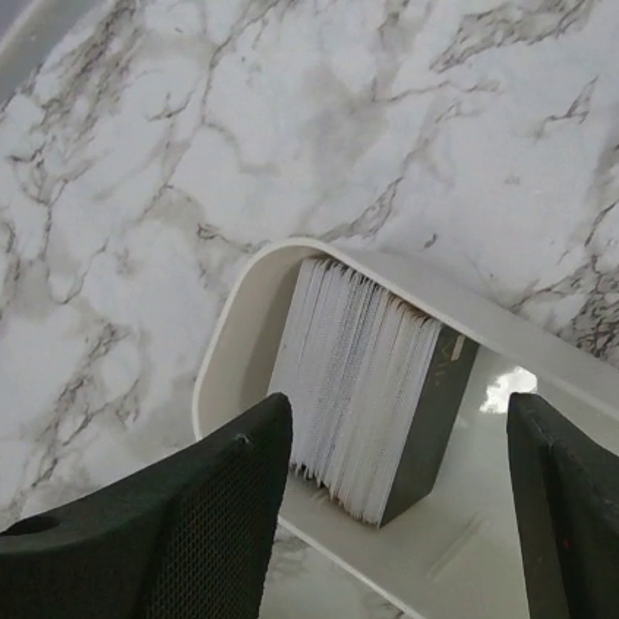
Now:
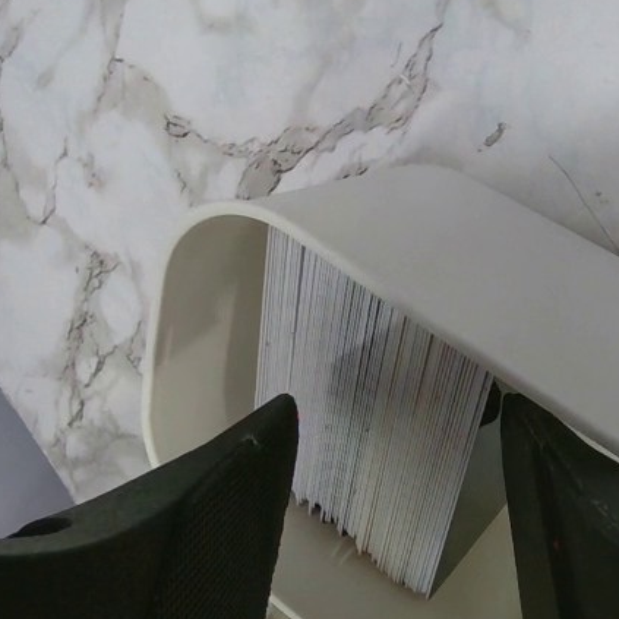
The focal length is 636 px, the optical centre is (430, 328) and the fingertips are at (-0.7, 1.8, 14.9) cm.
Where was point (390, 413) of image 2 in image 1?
[364, 382]
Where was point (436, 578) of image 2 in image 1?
[387, 512]
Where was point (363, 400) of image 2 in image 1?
[347, 375]
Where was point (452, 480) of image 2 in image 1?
[402, 433]
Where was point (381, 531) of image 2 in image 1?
[348, 481]
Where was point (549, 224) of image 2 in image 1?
[463, 288]
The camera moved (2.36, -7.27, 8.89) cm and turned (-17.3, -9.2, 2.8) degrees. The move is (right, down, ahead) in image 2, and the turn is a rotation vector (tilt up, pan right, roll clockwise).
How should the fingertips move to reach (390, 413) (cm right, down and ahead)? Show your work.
In image 1: (364, 382)
Lens distortion: small
Without the rotation = (364, 382) rotated by (17.3, 9.2, -2.8) degrees = (465, 188)
Disparity in y = 188 − 413 = -225 px
Pixels from centre = 188 − 328 = -140 px
Depth = (focal length × move down − pixels from centre × move ahead) ÷ disparity = (636 × (-7.27) − (-140) × 8.89) ÷ (-225) = (-4623.72 − (-1244.6)) ÷ (-225) = -3379.12 ÷ (-225) = 15.0 cm
Right of the camera = (x − centre x) × depth ÷ focal length = (390 − 430) × 15.0 ÷ 636 = -0.9 cm
Down from the camera = (y − centre y) × depth ÷ focal length = (413 − 328) × 15.0 ÷ 636 = 2.0 cm
Offset = (right, down, depth) − fingertips = (-0.9, 2.0, 15.0) − (-0.7, 1.8, 14.9) = (-0.2, 0.2, 0.1) cm
Between the fingers? yes
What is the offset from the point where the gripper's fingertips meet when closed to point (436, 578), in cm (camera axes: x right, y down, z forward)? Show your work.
In image 1: (387, 512)
Lens distortion: small
Without the rotation = (387, 512) rotated by (17.3, 9.2, -2.8) degrees = (494, 314)
Disparity in y = 314 − 578 = -264 px
Pixels from centre = 314 − 328 = -14 px
Depth = (focal length × move down − pixels from centre × move ahead) ÷ disparity = (636 × (-7.27) − (-14) × 8.89) ÷ (-264) = (-4623.72 − (-124.46)) ÷ (-264) = -4499.26 ÷ (-264) = 17.0 cm
Right of the camera = (x − centre x) × depth ÷ focal length = (436 − 430) × 17.0 ÷ 636 = 0.2 cm
Down from the camera = (y − centre y) × depth ÷ focal length = (578 − 328) × 17.0 ÷ 636 = 6.7 cm
Offset = (right, down, depth) − fingertips = (0.2, 6.7, 17.0) − (-0.7, 1.8, 14.9) = (0.9, 4.9, 2.1) cm
Between the fingers? no
